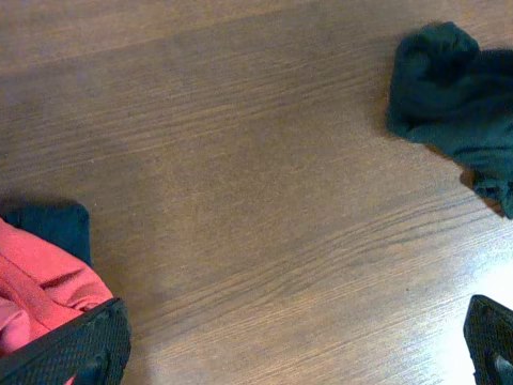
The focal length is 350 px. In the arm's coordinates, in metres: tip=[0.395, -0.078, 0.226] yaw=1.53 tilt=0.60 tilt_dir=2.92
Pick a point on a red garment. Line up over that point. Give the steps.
Red garment: at (29, 288)
Spot straight below the gripper: (267, 262)
Error right in the picture ~ -0.168 m
Error up in the picture ~ -0.015 m
Picture right, in the arm's axes = (cos(yaw), sin(yaw)) = (cos(1.53), sin(1.53)) = (0.041, 0.999)
Picture up, in the arm's axes = (-sin(yaw), cos(yaw)) = (-0.999, 0.041)
Move = error right * picture right + error up * picture up = -0.168 * (0.041, 0.999) + (-0.015) * (-0.999, 0.041) = (0.008, -0.168) m
Target = tip + move = (0.395, -0.078) + (0.008, -0.168) = (0.403, -0.246) m
Length of the move = sqrt(0.008**2 + (-0.168)**2) = 0.168 m
Lined up to begin with (within 0.02 m)? 0.168 >= 0.02, so no
